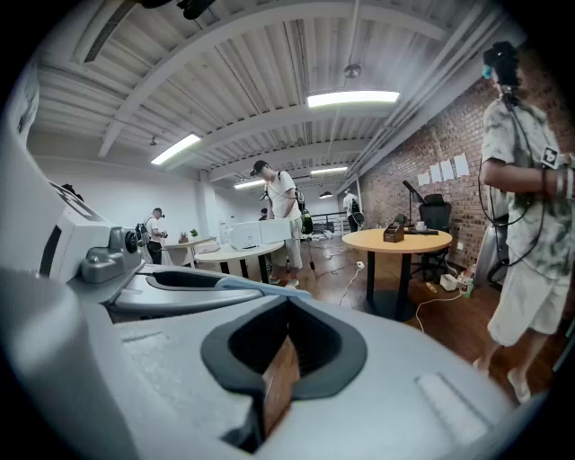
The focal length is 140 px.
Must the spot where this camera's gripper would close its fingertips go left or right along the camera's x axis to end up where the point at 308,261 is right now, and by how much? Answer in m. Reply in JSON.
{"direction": "right", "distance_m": 0.437}

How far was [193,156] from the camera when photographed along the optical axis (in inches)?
97.13

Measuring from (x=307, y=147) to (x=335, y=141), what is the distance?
31.68 inches

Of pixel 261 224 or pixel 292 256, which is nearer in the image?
pixel 261 224

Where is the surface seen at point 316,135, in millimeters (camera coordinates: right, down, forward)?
(693, -2371, 3009)

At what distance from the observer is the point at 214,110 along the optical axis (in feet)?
5.592

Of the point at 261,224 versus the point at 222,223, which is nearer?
the point at 261,224

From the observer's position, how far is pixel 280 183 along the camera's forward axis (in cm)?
161.0

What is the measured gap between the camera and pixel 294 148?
351.8 centimetres

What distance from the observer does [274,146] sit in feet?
11.144

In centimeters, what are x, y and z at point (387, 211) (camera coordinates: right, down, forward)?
(278.9, -48.9, 335.1)

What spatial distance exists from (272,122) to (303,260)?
289.4 centimetres

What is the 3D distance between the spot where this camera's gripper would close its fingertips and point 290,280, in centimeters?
198.6

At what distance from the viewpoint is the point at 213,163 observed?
11.878 feet

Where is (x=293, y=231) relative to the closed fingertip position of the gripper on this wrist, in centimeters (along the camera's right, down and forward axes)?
(5.6, -2.2, 152.8)

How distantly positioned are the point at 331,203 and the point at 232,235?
492.7 cm

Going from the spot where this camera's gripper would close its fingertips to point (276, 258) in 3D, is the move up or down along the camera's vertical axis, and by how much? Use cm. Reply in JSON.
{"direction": "down", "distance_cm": 36.1}

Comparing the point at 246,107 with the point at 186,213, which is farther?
the point at 186,213

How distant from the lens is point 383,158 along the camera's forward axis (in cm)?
307.9

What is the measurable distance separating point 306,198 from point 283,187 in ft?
13.718

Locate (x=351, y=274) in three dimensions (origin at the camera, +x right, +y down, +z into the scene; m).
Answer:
(1.010, 0.740, 2.026)

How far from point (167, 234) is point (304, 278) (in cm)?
356.7

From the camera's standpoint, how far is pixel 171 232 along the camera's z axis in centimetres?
296.5

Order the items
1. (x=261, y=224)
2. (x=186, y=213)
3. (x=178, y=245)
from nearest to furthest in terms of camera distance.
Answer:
(x=261, y=224) → (x=178, y=245) → (x=186, y=213)

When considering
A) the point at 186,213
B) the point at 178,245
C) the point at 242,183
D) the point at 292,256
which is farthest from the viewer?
the point at 242,183

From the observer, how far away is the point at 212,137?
224.7 centimetres

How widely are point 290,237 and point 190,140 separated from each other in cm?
209.1
